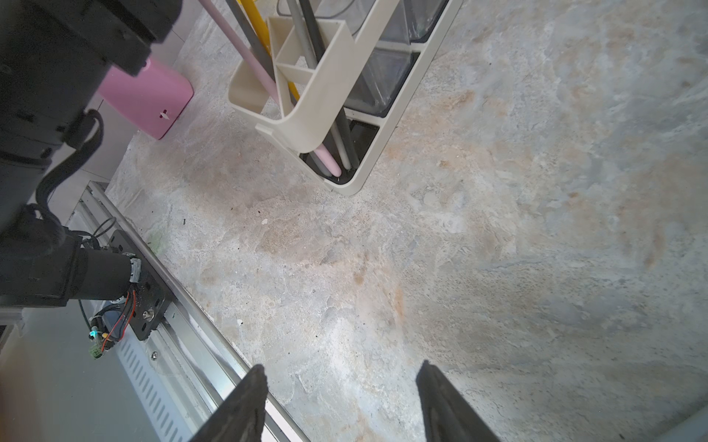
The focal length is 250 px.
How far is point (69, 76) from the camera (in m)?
0.122
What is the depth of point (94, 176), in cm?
55.1
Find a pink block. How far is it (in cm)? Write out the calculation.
Location: (151, 97)
Edge pixels: (125, 117), (164, 65)
Apparent span = √((164 − 125)² + (117 − 65)²) = 65 px
Actual span ≈ 10.3 cm
Distance from the camera = focal length × actual span / apparent span = 250 × 10.3 / 65 = 39.6 cm
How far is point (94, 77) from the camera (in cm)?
13.0
